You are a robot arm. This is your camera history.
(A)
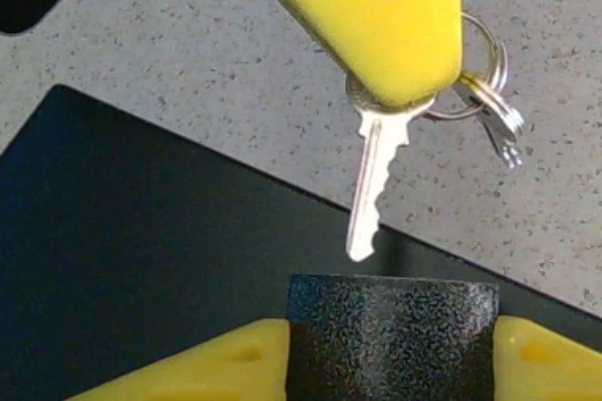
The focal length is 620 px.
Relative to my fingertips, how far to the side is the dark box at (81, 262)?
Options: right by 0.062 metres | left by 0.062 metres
left by 0.062 metres
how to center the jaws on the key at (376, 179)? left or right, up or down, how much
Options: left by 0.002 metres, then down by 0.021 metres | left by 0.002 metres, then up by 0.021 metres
left by 0.002 metres, then up by 0.021 metres
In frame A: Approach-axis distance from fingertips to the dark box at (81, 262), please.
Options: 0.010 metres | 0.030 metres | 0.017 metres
0.030 metres
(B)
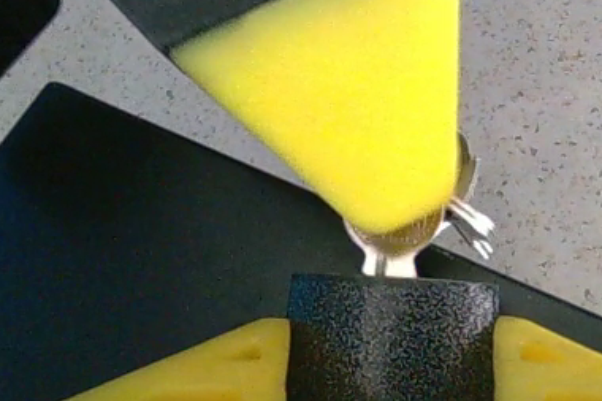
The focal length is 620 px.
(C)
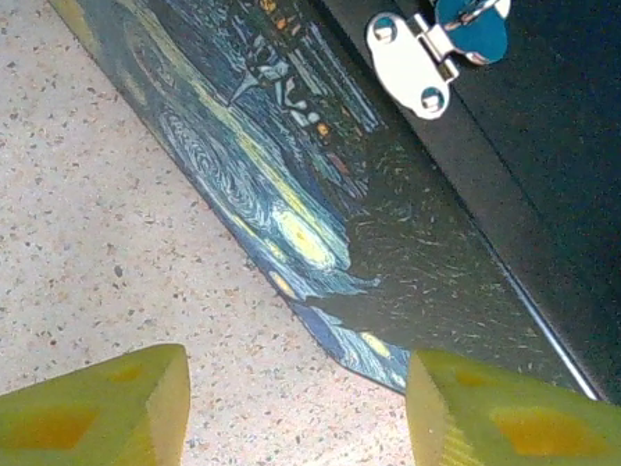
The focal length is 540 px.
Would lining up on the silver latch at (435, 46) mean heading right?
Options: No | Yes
Yes
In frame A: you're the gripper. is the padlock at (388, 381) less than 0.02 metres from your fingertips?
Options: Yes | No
Yes
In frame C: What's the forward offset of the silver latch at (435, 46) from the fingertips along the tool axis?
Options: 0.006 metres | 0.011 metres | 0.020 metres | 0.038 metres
0.038 metres
